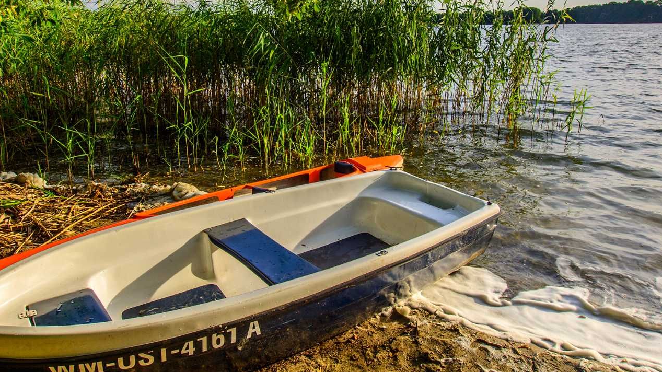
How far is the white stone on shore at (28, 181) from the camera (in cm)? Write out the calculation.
Endpoints: (14, 178), (46, 183)
True size ≈ 33.9 cm
Apparent size = sqrt((46 - 14)^2 + (183 - 178)^2) = 32 px
Focal length ≈ 480 px
Distance from the camera = focal length * true size / apparent size = 480 * 33.9 / 32 = 508.5 cm
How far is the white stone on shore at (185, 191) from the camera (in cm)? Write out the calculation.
Endpoints: (173, 199), (206, 192)
True size ≈ 35.6 cm
Apparent size = sqrt((206 - 173)^2 + (199 - 192)^2) = 34 px
Distance from the camera = focal length * true size / apparent size = 480 * 35.6 / 34 = 502.6 cm
